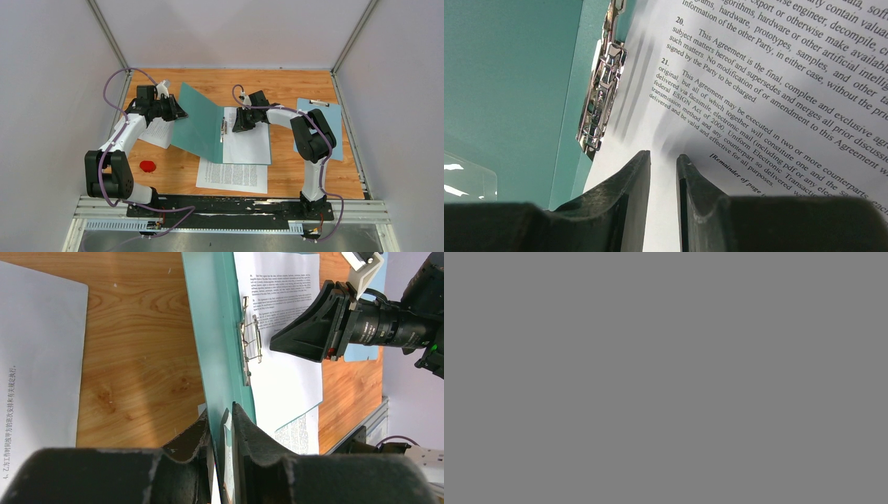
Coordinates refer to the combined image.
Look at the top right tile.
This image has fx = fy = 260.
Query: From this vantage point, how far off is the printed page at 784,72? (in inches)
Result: 4.1 in
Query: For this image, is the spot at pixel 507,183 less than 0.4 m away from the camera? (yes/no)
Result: yes
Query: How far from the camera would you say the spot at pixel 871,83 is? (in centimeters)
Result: 8.9 cm
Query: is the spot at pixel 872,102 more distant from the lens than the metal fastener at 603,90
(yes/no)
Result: no
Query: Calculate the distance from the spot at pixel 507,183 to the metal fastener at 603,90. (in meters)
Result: 0.144 m
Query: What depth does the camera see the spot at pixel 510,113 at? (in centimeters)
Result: 18.6 cm
